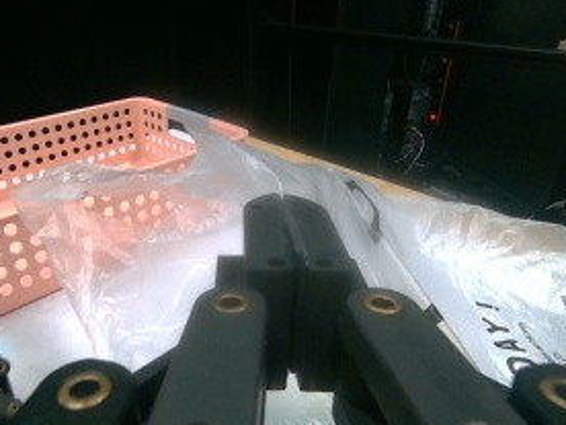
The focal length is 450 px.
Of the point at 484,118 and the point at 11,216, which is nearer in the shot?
the point at 11,216

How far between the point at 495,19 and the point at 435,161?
2.026ft

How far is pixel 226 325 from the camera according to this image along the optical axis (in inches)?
2.58

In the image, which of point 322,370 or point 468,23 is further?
point 468,23

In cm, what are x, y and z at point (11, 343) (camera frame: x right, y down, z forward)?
(-19.0, 9.2, 29.4)

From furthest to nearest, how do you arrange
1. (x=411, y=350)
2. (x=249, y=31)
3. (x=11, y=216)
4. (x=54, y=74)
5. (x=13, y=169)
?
(x=249, y=31), (x=54, y=74), (x=13, y=169), (x=11, y=216), (x=411, y=350)

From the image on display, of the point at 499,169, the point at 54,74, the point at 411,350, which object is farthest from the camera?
the point at 499,169

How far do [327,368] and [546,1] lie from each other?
2.032m

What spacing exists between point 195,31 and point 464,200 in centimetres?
129.7

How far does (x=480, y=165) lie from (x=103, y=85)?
154.6 centimetres

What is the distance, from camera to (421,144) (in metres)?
2.081

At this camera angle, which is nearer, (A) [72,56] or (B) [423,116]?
(A) [72,56]

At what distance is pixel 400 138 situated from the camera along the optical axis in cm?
204.0

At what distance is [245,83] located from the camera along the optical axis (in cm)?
147.0

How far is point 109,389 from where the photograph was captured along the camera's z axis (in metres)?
0.054

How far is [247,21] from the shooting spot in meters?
1.401

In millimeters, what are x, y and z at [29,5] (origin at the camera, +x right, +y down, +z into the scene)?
(-570, -467, 960)

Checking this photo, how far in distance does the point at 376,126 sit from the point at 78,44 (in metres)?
1.160

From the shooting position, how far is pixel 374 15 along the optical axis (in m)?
1.517

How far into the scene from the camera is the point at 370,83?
171.1cm

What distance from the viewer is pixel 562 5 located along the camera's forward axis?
1.665 meters

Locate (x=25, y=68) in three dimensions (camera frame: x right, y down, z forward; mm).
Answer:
(-602, -336, 995)

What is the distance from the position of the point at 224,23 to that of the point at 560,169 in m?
1.262
